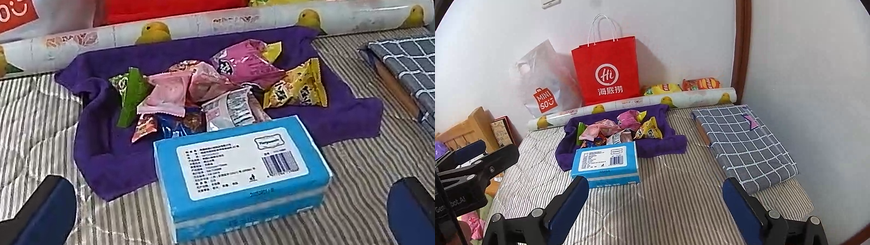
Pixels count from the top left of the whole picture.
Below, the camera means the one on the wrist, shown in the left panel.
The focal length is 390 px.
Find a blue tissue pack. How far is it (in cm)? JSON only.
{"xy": [242, 178], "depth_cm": 34.3}
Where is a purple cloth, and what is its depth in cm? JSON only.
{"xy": [350, 114], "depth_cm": 45.4}
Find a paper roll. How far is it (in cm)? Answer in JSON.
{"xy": [176, 33], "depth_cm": 55.9}
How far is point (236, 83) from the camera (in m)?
0.498
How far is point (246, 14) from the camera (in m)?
0.591
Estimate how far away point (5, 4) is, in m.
0.482
